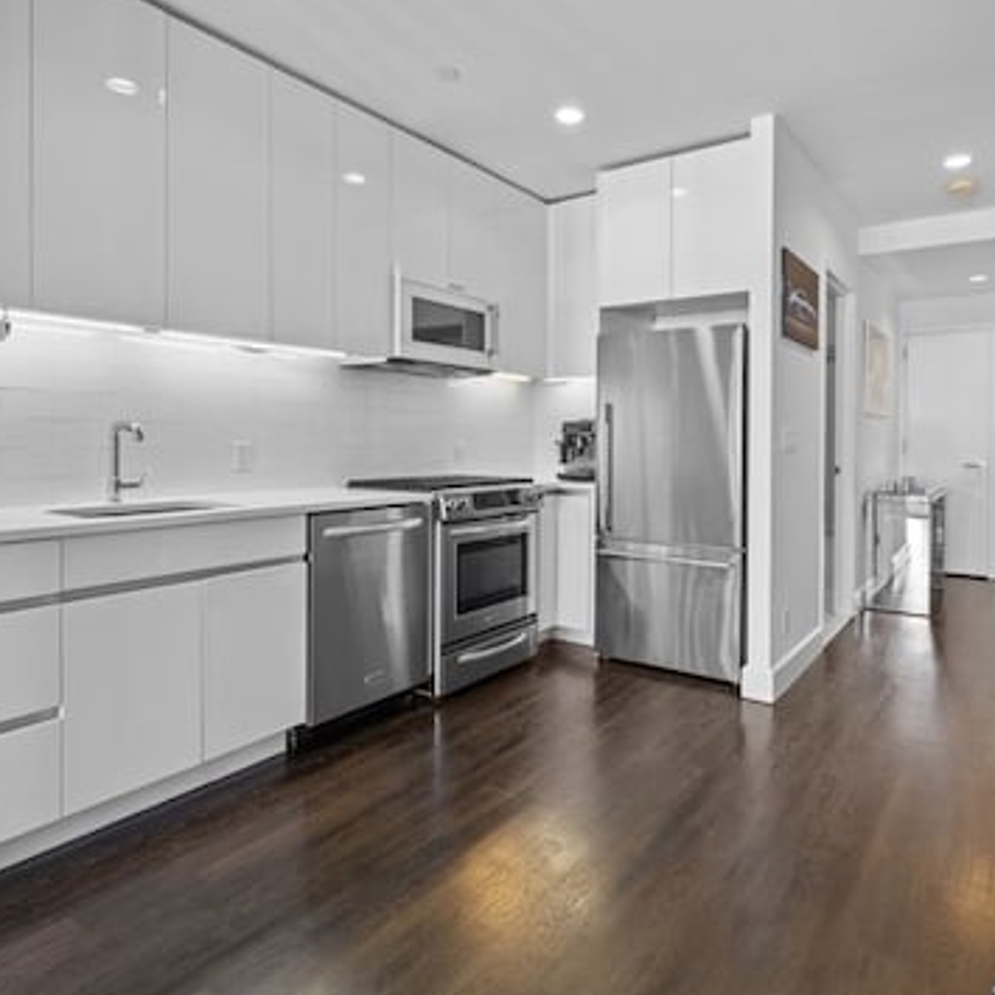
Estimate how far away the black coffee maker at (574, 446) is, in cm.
443.8
